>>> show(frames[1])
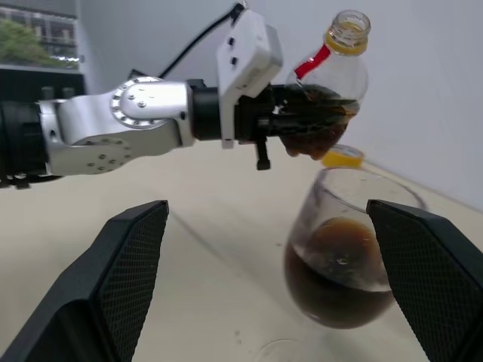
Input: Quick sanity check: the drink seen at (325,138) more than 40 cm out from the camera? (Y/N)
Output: N
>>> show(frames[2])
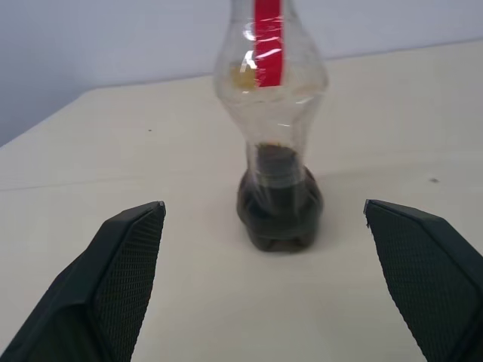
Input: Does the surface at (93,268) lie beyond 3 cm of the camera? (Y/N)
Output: Y
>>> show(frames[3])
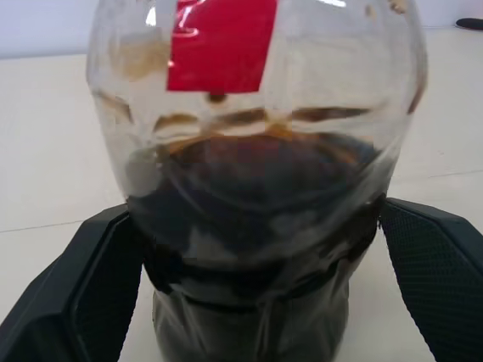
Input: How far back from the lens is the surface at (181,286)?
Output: 7.4 cm
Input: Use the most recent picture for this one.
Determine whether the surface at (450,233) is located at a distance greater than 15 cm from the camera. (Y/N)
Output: N
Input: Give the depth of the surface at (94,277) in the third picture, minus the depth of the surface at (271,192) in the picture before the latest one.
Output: -12.7 cm
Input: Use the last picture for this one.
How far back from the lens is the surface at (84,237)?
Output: 7.1 cm
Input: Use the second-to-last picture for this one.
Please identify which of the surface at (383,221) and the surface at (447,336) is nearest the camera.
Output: the surface at (447,336)
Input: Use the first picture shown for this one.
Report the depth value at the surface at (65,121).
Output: 22.1 cm
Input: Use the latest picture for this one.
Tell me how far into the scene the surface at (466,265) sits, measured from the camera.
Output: 6.5 cm
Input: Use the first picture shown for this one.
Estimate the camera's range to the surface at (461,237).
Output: 7.0 cm
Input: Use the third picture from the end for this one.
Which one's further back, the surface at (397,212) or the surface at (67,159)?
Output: the surface at (67,159)
